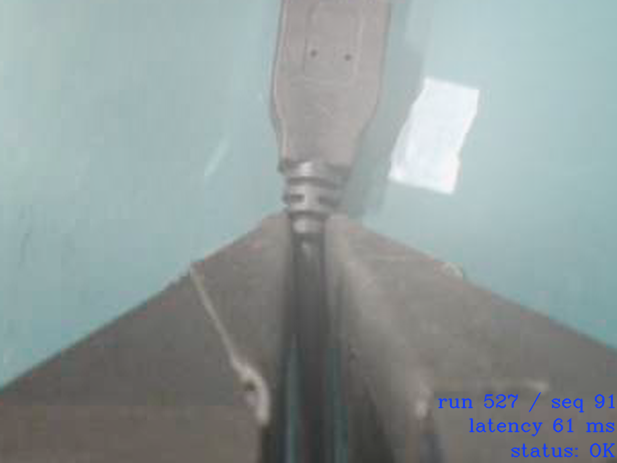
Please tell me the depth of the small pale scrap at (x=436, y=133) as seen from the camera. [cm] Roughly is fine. Roughly 15 cm.
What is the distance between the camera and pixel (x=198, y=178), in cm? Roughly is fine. Pixel (x=198, y=178) sits about 15 cm away.
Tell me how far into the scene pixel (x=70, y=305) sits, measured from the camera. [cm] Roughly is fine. Estimated at 15 cm.
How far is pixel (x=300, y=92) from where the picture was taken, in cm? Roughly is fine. 16 cm, roughly.
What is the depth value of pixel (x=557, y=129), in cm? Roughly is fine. It's 15 cm away.
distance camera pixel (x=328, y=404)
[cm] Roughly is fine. 15 cm.
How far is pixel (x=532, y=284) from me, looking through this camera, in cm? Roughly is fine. It's 15 cm away.
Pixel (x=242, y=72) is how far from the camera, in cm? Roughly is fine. 15 cm, roughly.
